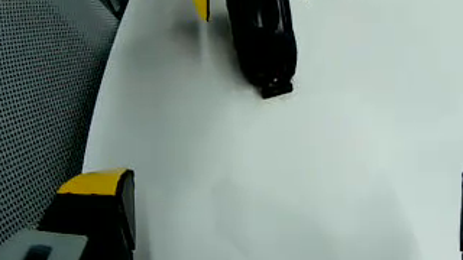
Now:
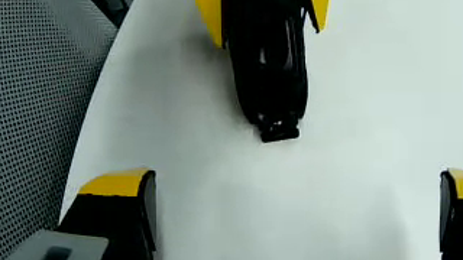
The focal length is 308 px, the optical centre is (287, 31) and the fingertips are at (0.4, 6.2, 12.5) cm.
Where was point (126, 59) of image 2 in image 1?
[130, 46]
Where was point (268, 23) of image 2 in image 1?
out of view
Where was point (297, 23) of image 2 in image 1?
out of view
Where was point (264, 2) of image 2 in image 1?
out of view
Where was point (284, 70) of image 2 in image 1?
[276, 33]
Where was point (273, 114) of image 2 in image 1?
[270, 72]
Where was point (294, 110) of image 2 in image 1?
[287, 66]
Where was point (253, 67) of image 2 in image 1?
[251, 30]
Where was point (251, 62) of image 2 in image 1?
[248, 26]
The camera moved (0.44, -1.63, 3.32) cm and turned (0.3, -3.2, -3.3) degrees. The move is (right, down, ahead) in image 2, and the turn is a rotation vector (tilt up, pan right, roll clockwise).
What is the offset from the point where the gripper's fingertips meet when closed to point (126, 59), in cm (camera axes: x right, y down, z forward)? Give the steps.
In image 1: (130, 46)
Lens distortion: large, but it has little effect on this depth
With the camera's turn undone = (130, 46) rotated by (-0.3, 3.2, 3.3) degrees = (150, 39)
Shift in x = 150 - 126 = 24 px
Pixels from centre = 150 - 287 = -137 px
Depth = (focal length * move right - pixels from centre * move ahead) / shift = (308 * 0.44 - (-137) * 3.32) / 24 = (135.52 - (-454.84)) / 24 = 590.36 / 24 = 24.6 cm
Right of the camera ≈ -14.3 cm
Down from the camera ≈ 2.6 cm
Offset = (right, down, depth) - fingertips = (-14.3, 2.6, 24.6) - (0.4, 6.2, 12.5) = (-14.7, -3.6, 12.1) cm
Is that point where the fingertips would close? no
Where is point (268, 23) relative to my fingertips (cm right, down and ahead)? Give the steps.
In image 1: out of view, so can't triangulate
Depth ≈ 16.2 cm
Right of the camera = (x - centre x) * depth / focal length = (268 - 287) * 16.2 / 308 = -1.0 cm
Down from the camera = (y - centre y) * depth / focal length = (23 - 31) * 16.2 / 308 = -0.4 cm
Offset = (right, down, depth) - fingertips = (-1.0, -0.4, 16.2) - (0.4, 6.2, 12.5) = (-1.4, -6.6, 3.7) cm
Is that point where the fingertips would close? no
